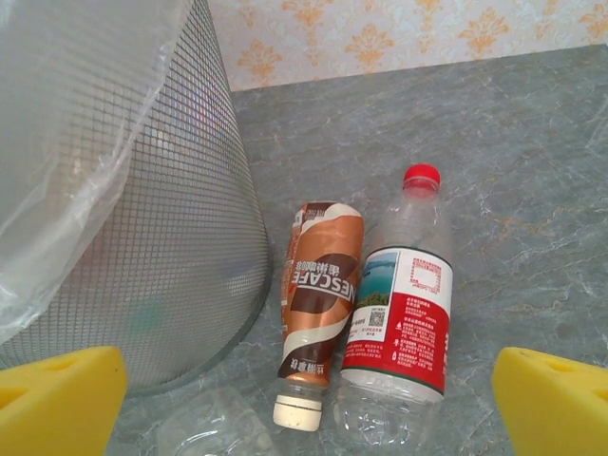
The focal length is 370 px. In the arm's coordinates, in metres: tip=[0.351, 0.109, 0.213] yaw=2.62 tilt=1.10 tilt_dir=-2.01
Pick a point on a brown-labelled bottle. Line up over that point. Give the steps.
Brown-labelled bottle: pixel (320, 294)
Where the gripper would land: (352, 445)
Gap right in the picture ~ -0.013 m
Gap up in the picture ~ 0.088 m
Picture right, in the arm's axes = (cos(yaw), sin(yaw)) = (cos(2.62), sin(2.62)) = (-0.867, 0.498)
Picture up, in the arm's axes = (-sin(yaw), cos(yaw)) = (-0.498, -0.867)
Move = gap right * picture right + gap up * picture up = -0.013 * (-0.867, 0.498) + 0.088 * (-0.498, -0.867) = (-0.033, -0.083) m
Target = tip + move = (0.351, 0.109) + (-0.033, -0.083) = (0.318, 0.026) m
Length of the move = sqrt((-0.033)**2 + (-0.083)**2) = 0.089 m
Already lined up (within 0.02 m)? 0.089 >= 0.02, so no
